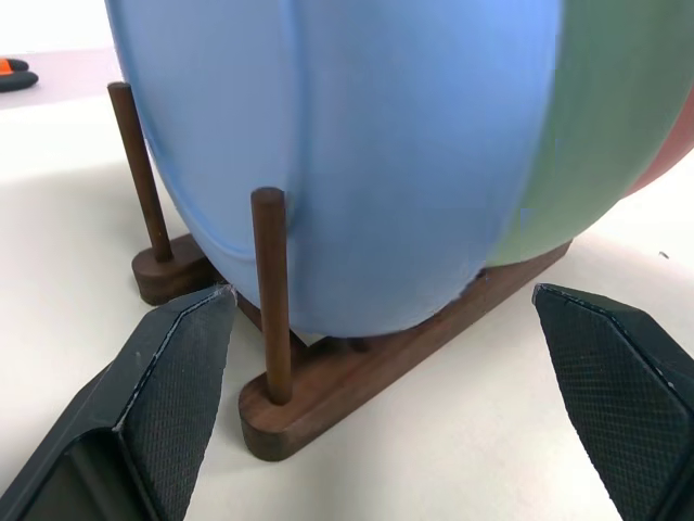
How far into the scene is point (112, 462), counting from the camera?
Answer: The depth of point (112, 462) is 0.057 m.
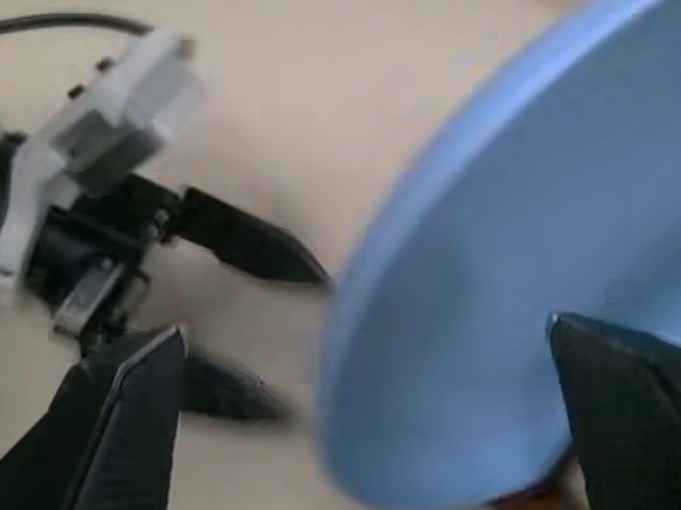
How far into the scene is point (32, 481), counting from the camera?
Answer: The depth of point (32, 481) is 0.059 m.
